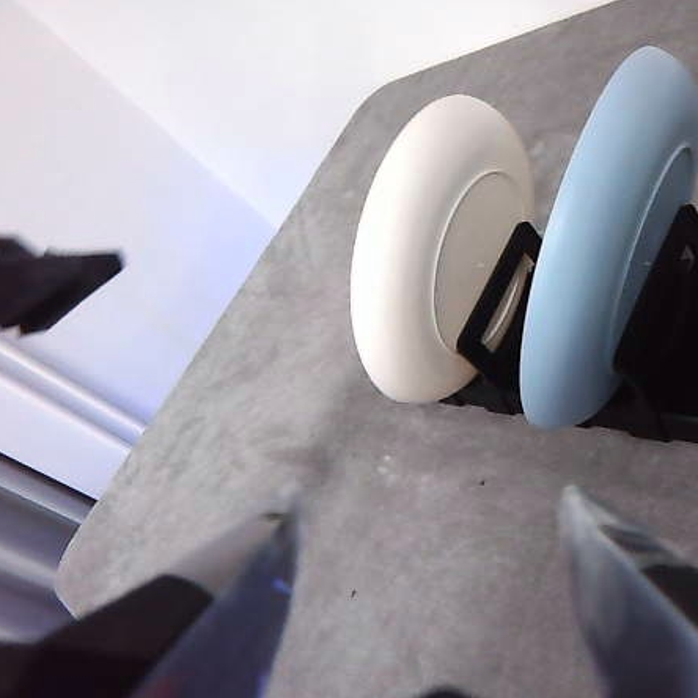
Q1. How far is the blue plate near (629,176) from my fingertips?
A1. It's 20.5 cm.

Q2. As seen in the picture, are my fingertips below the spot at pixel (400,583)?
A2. No.

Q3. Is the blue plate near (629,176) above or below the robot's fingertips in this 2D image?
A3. The blue plate near (629,176) appears above the robot's fingertips in the 2D image.

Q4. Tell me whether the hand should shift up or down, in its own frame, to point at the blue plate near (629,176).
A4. You'd move up.

